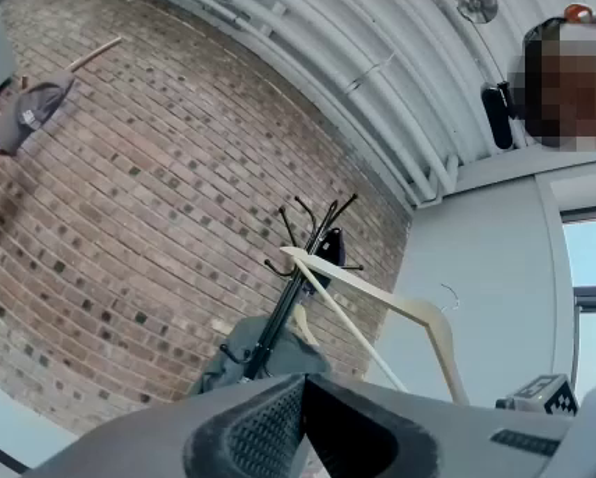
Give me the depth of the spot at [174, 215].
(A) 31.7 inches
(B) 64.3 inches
(A)

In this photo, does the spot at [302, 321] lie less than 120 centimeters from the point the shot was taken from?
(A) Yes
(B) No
(A)

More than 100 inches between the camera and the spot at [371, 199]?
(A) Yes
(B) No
(B)

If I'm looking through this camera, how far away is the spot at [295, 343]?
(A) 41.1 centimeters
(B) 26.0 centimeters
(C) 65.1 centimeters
(C)

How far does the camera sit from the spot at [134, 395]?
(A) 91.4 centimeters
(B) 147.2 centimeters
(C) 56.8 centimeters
(C)

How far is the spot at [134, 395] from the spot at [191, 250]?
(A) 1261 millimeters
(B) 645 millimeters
(B)

